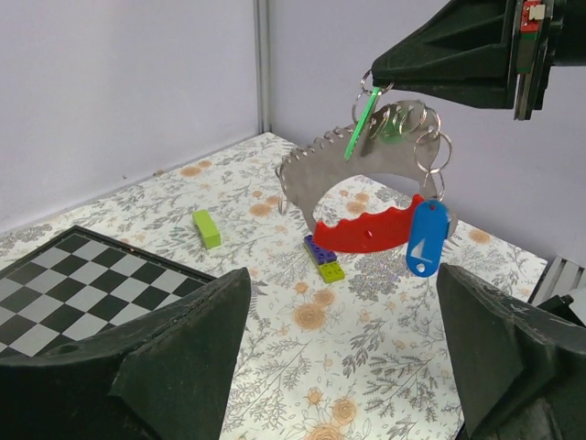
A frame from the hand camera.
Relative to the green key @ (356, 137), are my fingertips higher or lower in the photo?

Lower

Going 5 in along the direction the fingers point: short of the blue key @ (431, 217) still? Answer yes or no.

No

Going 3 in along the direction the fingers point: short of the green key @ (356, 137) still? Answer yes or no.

Yes

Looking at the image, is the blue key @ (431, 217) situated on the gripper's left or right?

right

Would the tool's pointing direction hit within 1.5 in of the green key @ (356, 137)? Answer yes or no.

Yes

